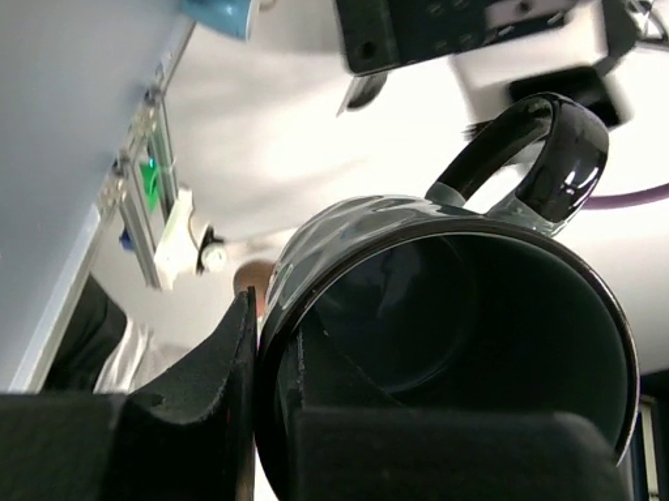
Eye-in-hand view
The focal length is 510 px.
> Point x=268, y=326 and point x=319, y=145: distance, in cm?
119.2 centimeters
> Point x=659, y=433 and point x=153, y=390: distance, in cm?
265.2 centimeters
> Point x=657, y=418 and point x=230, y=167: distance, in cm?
207.8 centimeters
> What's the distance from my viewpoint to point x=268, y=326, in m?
0.113 meters
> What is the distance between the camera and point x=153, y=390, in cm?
7.7 centimeters
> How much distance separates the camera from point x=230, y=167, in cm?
138.4 centimeters
